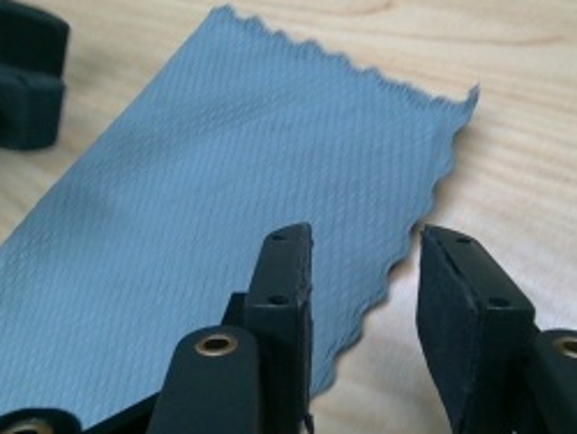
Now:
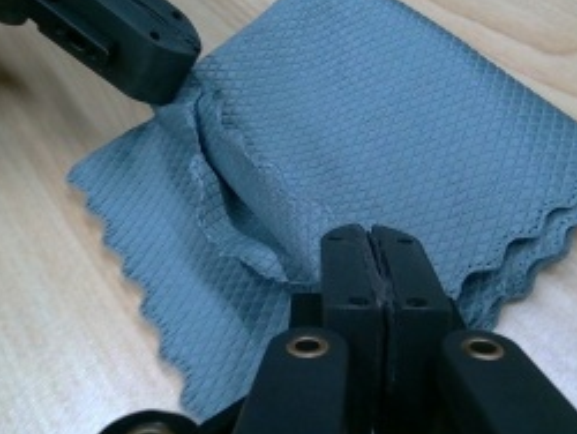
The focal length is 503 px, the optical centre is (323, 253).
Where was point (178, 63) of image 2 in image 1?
moved
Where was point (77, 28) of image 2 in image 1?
moved
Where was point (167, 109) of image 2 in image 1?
moved
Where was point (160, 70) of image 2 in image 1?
moved
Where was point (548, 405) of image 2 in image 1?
on the gripper
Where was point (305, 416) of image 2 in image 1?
on the gripper
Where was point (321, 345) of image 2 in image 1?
on the gripper
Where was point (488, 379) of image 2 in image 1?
on the gripper
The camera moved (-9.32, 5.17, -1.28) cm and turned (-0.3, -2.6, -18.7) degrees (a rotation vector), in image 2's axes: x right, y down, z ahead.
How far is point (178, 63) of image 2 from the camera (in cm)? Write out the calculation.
In image 1: it moved, so can't triangulate
Depth ≈ 13.9 cm
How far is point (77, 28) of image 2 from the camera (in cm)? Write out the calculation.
In image 1: it moved, so can't triangulate
Depth ≈ 13.2 cm
